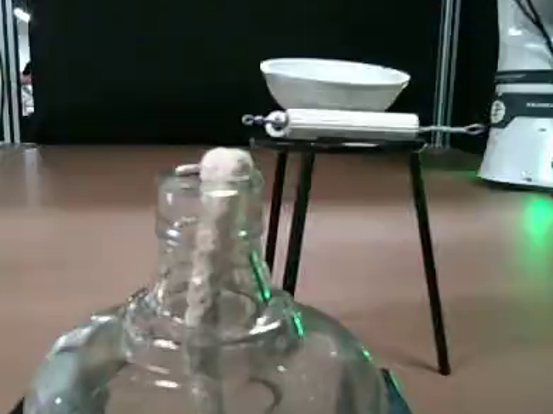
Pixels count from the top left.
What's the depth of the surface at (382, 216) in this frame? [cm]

Around 67.1 cm.

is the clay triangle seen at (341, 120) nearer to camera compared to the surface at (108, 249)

Yes.

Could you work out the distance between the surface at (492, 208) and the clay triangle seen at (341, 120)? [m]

approx 0.575 m

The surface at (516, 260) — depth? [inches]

The surface at (516, 260) sits about 20.1 in away.

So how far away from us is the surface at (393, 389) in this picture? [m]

The depth is 0.135 m.

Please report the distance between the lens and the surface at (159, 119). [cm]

The surface at (159, 119) sits about 142.5 cm away.

